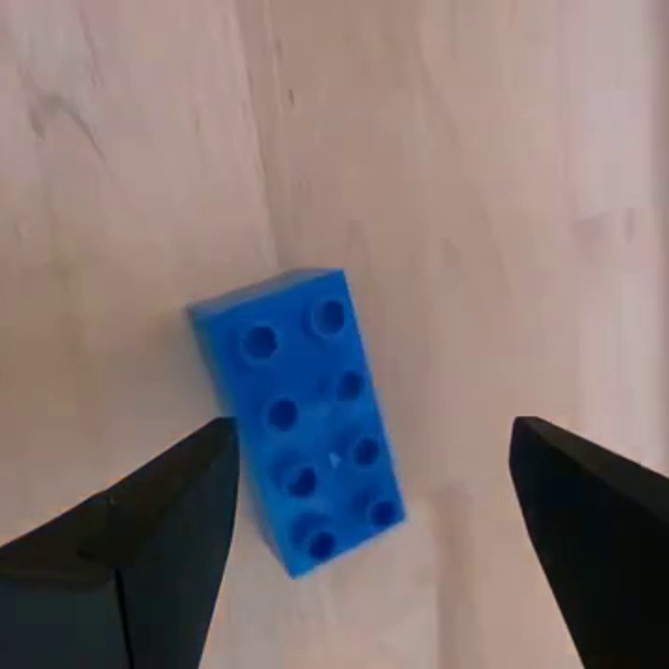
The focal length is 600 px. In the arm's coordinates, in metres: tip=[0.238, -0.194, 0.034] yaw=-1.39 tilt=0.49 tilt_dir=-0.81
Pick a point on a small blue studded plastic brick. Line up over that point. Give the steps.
Small blue studded plastic brick: at (279, 331)
Spot straight below the gripper: (325, 414)
Gap right in the image ≈ -0.011 m
Gap up in the image ≈ 0.018 m
Image right, in the arm's axes = (cos(yaw), sin(yaw)) = (cos(-1.39), sin(-1.39)) = (0.180, -0.984)
Image up, in the arm's axes = (-sin(yaw), cos(yaw)) = (0.984, 0.180)
Move = gap right · image right + gap up · image up = -0.011 · (0.180, -0.984) + 0.018 · (0.984, 0.180) = (0.016, 0.014) m
New position = tip + move = (0.238, -0.194) + (0.016, 0.014) = (0.254, -0.180) m
Length of the move = √(0.016² + 0.014²) = 0.021 m
Lined up before the move (within 0.02 m)? 0.021 ≥ 0.02, so no
